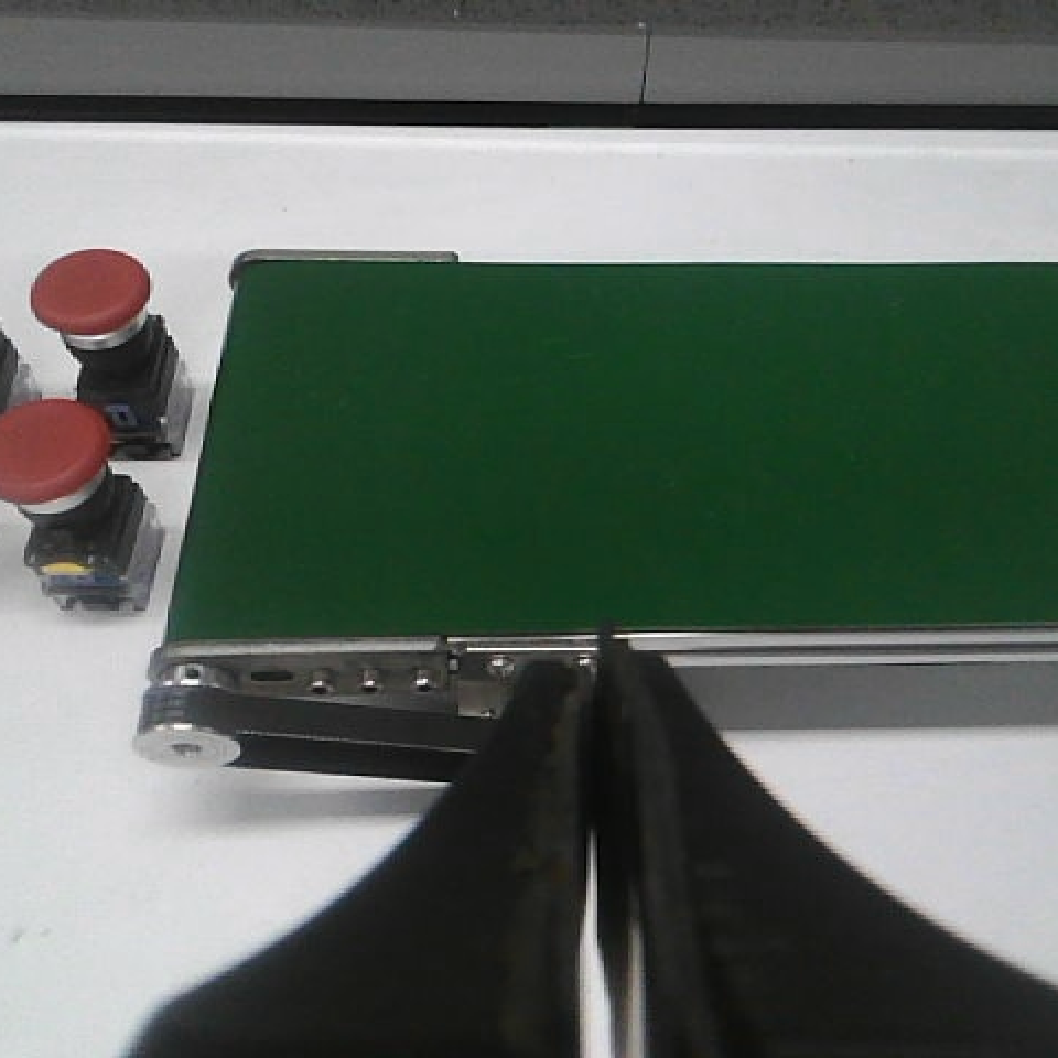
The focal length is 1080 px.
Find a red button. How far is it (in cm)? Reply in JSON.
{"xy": [89, 292], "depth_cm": 37.0}
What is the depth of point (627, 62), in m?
0.53
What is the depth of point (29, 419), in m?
0.34
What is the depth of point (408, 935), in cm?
6.3
